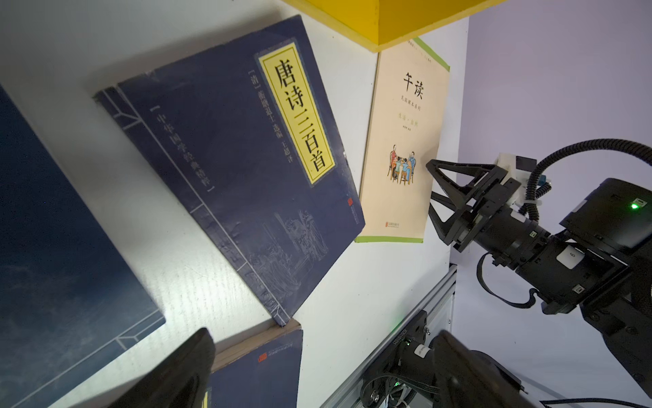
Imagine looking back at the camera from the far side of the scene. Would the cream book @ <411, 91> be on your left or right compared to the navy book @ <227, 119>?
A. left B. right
A. left
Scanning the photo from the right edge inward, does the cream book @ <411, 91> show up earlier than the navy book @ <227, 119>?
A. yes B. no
A. yes
